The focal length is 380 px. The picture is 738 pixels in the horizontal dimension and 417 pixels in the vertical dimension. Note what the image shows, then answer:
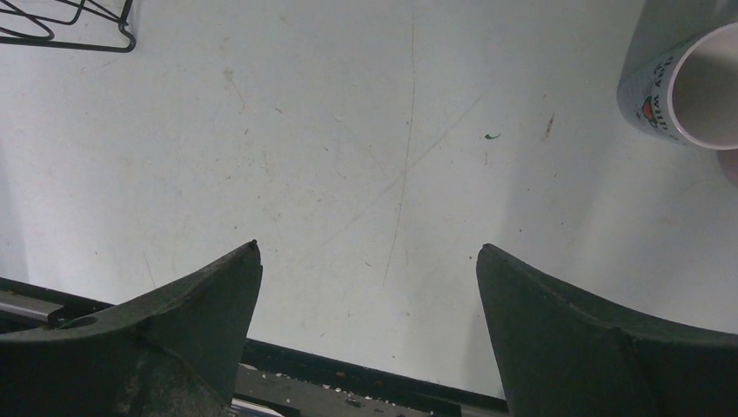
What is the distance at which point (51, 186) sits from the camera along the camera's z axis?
0.40m

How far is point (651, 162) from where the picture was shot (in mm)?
302

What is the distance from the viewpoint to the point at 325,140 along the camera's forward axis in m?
0.34

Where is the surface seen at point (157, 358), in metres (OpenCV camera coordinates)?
(-0.044, 0.031, 0.077)

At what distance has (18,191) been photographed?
403 millimetres

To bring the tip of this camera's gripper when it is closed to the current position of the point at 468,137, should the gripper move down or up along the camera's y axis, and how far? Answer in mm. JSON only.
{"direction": "up", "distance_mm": 77}

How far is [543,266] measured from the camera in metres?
0.34

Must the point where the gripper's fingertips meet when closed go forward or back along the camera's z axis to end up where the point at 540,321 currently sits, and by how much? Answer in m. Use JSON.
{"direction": "back", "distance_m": 0.055}

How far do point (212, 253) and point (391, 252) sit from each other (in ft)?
0.60

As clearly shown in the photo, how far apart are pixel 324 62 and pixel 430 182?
5.47 inches

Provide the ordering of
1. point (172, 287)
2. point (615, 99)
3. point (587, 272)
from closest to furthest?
point (172, 287), point (615, 99), point (587, 272)

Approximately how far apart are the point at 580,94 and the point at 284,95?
248 mm

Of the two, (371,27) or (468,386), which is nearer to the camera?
(371,27)

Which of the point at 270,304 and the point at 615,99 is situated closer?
the point at 615,99

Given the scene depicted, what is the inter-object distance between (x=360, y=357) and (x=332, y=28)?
317mm

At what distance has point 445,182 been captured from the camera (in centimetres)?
33.2

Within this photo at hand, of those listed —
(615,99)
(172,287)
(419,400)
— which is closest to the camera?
(172,287)

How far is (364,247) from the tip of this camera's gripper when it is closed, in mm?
210

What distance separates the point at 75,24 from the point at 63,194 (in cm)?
17.2

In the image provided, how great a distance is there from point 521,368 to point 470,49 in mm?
266

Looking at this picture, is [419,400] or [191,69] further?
[419,400]

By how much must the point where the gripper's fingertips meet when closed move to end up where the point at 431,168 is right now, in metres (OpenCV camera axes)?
(0.053, -0.053, 0.181)

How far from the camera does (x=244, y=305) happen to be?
12.9 centimetres

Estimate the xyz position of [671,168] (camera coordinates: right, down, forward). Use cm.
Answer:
(24.2, -3.3, 30.1)

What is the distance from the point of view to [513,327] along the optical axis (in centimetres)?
11.0

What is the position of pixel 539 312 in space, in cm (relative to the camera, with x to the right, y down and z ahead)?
(4.2, 2.6, 9.4)

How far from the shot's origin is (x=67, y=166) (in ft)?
1.27
